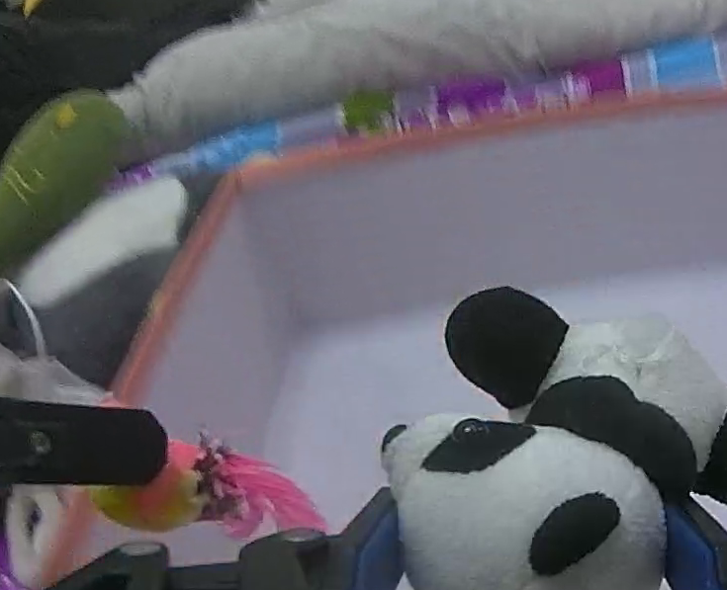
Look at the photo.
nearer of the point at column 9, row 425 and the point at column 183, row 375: the point at column 9, row 425
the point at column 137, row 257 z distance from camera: 41 centimeters
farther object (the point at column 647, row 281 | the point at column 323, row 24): the point at column 323, row 24
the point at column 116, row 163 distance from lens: 45 centimeters
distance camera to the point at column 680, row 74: 57 centimeters
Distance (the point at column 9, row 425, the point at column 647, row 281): 36 centimeters
